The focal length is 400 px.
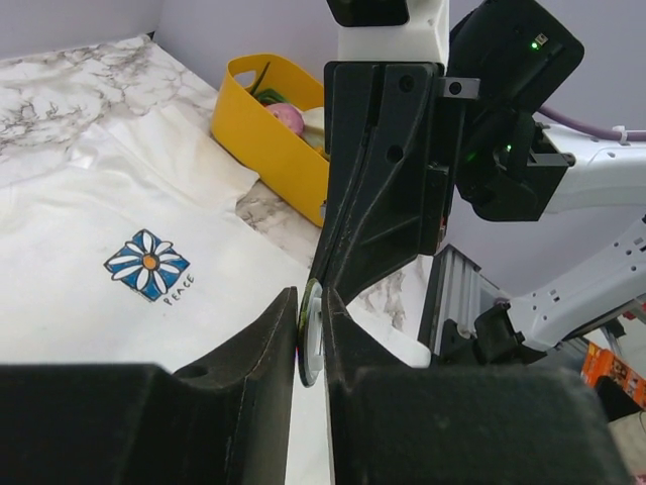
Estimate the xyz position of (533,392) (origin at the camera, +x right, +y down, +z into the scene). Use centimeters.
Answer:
(1.7, 1.2, 3.2)

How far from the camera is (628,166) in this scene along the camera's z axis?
30.0cm

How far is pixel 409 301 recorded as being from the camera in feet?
2.212

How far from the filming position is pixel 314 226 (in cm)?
65.9

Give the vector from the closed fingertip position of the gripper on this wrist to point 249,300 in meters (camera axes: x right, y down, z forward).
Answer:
(-0.089, 0.048, 0.348)

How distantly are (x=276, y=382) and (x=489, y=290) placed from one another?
2.745 ft

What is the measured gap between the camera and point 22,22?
1.731 feet

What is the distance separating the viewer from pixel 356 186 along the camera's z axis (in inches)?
7.35

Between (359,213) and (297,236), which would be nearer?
(359,213)

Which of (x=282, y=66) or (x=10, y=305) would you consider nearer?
(x=10, y=305)

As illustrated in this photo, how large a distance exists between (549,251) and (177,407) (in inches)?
35.20

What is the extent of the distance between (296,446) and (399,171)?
0.342 metres

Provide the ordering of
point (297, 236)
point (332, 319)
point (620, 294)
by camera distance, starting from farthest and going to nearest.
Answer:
point (297, 236) > point (620, 294) > point (332, 319)

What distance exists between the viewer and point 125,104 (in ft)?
1.964

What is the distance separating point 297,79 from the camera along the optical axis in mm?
738

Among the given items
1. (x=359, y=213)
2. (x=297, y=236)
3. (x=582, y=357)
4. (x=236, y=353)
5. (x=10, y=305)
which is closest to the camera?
(x=236, y=353)

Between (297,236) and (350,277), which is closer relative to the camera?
(350,277)

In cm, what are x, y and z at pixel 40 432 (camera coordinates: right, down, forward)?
(-2.2, 1.4, 3.0)

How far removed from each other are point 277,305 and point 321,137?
550mm

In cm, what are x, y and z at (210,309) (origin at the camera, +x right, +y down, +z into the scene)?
(-13.4, 7.2, 45.9)

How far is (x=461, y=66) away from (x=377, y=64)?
0.253 feet

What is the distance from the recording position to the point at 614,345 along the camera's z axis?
0.959m

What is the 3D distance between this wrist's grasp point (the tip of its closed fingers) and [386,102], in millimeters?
102

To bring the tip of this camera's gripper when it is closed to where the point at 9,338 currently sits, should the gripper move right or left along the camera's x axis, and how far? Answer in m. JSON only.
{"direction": "left", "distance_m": 0.266}

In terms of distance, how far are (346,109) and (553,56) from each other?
131mm

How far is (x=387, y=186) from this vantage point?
0.603 ft

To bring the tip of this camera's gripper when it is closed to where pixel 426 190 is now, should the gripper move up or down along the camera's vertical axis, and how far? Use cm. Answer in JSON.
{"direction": "up", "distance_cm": 4.9}
